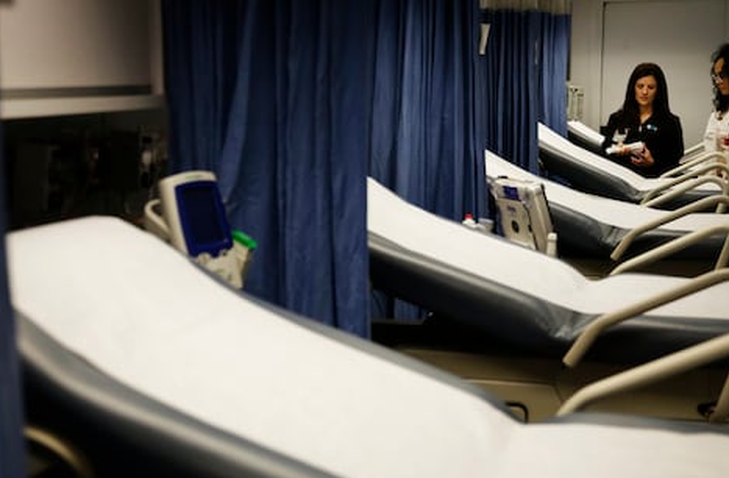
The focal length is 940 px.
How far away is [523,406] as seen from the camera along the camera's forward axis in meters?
2.89

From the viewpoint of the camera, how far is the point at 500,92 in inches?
241

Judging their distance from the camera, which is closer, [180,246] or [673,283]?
[180,246]

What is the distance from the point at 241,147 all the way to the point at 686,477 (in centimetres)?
143

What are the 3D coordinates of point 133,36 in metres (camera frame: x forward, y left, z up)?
(2.55, 0.63, 0.55)

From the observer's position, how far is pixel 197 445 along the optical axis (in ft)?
5.49

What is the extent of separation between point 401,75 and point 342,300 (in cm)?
164

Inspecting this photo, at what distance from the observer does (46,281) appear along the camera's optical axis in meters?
2.02

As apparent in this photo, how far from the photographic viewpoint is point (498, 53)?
614cm

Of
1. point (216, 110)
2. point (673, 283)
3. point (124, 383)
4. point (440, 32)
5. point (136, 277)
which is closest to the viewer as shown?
point (124, 383)

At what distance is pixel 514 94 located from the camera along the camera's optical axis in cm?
617

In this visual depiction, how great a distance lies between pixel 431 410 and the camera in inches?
82.8

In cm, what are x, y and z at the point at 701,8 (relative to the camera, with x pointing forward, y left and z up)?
(875, -312, 213)

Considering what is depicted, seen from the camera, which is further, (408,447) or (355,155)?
(355,155)

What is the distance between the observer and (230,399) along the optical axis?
1.94 m

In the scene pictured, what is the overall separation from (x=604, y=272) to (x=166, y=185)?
2.64 metres

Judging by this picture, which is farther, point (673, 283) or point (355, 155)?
point (673, 283)

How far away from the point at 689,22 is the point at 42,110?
7891mm

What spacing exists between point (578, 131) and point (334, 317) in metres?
5.75

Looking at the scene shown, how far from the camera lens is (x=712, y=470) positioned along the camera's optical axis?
1.85m

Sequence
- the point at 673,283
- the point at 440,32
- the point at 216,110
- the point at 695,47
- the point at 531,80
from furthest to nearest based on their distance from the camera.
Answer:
the point at 695,47, the point at 531,80, the point at 440,32, the point at 673,283, the point at 216,110

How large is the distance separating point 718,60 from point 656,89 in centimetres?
83

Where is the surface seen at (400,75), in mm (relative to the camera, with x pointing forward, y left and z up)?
(4044, -154, 701)
